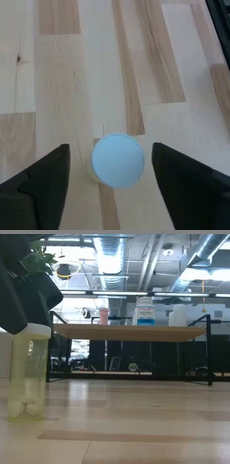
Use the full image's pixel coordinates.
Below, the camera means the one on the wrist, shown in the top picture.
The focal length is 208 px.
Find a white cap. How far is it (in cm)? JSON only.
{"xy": [119, 161], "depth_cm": 9.9}
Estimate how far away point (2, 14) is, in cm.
19.0
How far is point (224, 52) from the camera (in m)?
0.204
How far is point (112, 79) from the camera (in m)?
0.182
